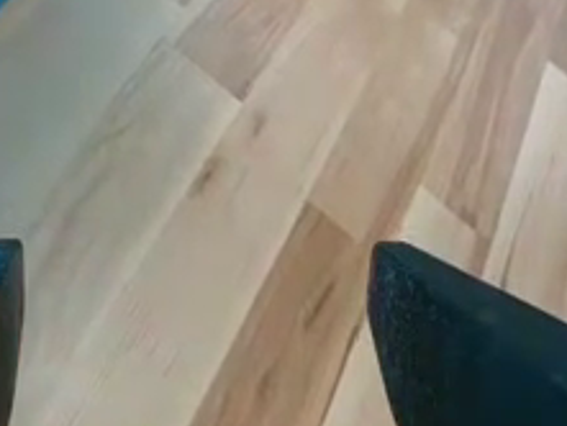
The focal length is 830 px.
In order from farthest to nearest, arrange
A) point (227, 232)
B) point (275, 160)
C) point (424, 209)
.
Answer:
point (424, 209), point (275, 160), point (227, 232)

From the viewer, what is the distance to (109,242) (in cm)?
29.3

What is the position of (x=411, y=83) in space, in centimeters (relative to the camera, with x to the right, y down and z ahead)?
(6.1, -6.4, 42.0)

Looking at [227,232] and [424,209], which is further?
[424,209]

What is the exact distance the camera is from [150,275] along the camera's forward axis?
0.30m

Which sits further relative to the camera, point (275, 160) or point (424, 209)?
point (424, 209)

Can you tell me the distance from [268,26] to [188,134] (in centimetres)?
7.9

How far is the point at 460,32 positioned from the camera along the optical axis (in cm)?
45.9

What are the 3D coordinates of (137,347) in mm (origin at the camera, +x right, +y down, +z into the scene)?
(-51, 46, 286)

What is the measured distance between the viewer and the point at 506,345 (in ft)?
0.27

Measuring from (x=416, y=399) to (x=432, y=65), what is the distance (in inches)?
13.96

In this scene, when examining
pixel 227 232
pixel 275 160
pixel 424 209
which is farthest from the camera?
pixel 424 209

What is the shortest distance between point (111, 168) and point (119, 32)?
6.3 cm

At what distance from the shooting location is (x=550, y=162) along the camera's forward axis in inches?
17.93

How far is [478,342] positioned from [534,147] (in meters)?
0.39

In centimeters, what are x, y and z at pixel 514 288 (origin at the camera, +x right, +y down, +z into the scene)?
(10.1, 3.3, 40.2)

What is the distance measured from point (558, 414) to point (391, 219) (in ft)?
0.99

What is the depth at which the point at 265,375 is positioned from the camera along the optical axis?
1.019 feet

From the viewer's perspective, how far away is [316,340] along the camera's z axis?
32.9 cm

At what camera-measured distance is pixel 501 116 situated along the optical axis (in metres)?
0.45

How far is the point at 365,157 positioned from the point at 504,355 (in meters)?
0.30

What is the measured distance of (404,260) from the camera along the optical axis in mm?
103
